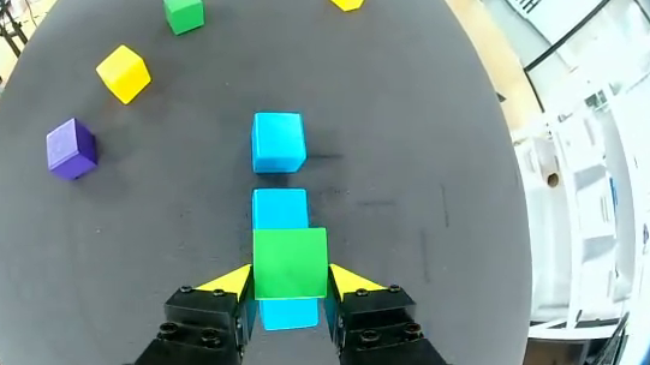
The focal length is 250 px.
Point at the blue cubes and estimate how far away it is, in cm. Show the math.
Position in the image: (278, 141)
Opposite edges: (251, 142), (305, 142)
Apparent span = 305 - 251 = 54 px
Physical span ≈ 3.2 cm
Depth = focal length · physical span / apparent span = 250 · 3.2 / 54 = 14.8 cm
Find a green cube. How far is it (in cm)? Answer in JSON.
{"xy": [290, 261], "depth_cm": 9.5}
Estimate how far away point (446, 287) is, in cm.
17.8
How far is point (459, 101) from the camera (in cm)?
24.9
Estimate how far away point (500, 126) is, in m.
0.26
